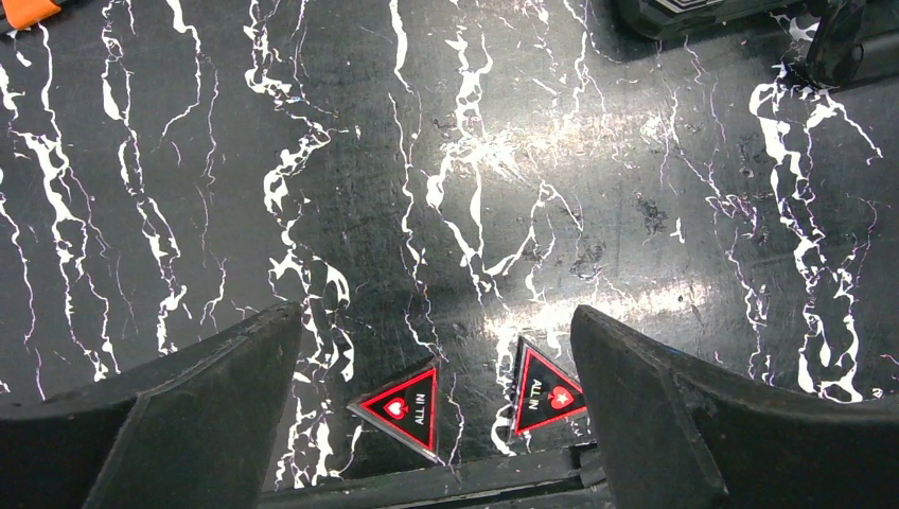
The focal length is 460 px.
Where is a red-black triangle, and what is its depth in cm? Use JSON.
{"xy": [398, 407], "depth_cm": 30.3}
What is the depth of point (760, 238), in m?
0.295
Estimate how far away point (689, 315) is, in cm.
30.0
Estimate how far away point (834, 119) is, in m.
0.288
